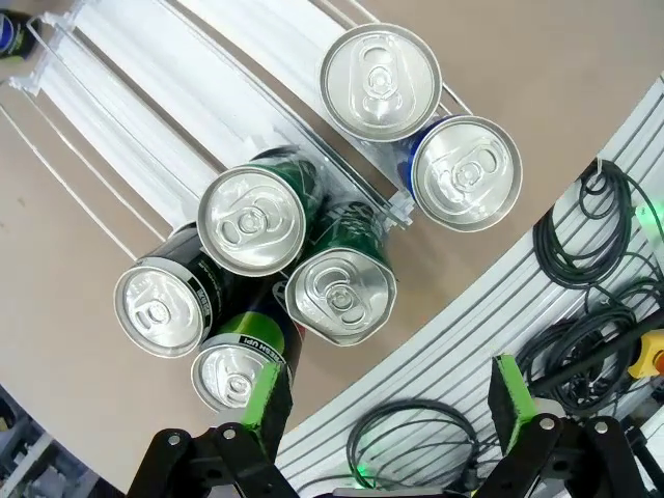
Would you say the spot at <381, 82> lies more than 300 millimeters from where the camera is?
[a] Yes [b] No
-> b
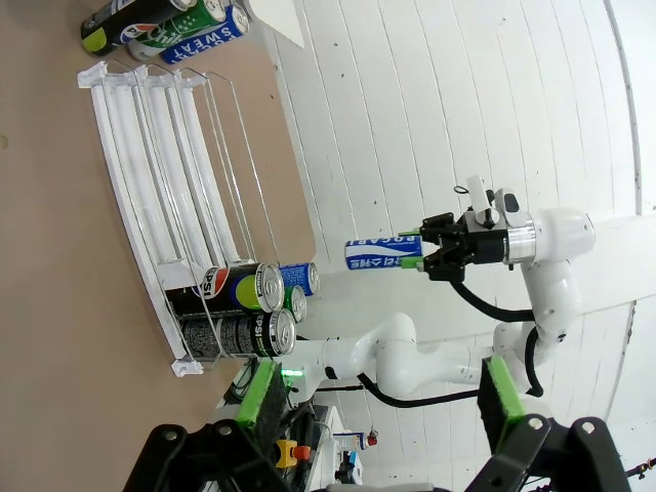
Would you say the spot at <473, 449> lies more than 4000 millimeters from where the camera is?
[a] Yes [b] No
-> b
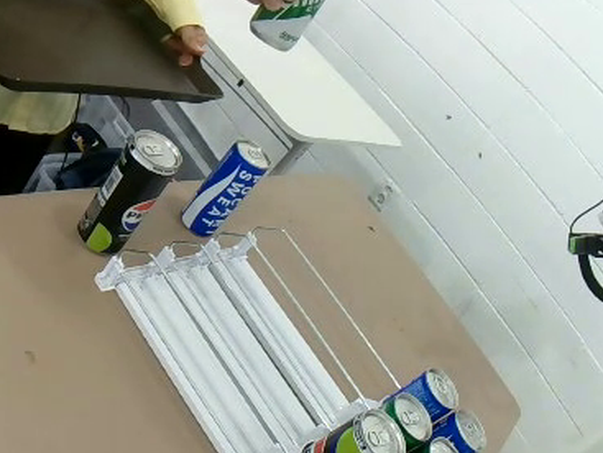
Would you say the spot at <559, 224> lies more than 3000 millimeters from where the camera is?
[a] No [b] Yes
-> a
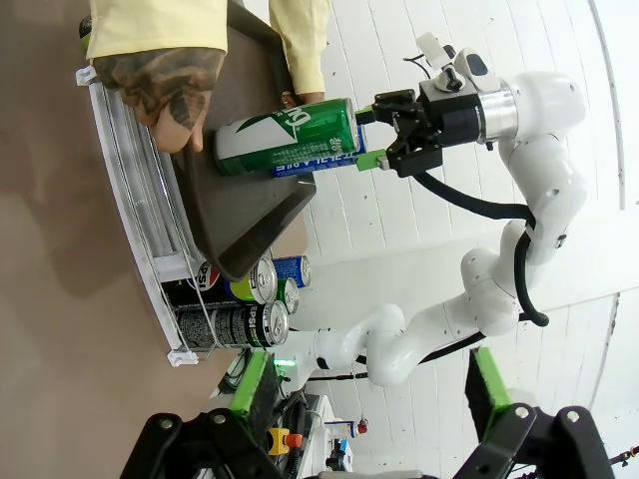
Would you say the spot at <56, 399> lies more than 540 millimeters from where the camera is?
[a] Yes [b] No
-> b
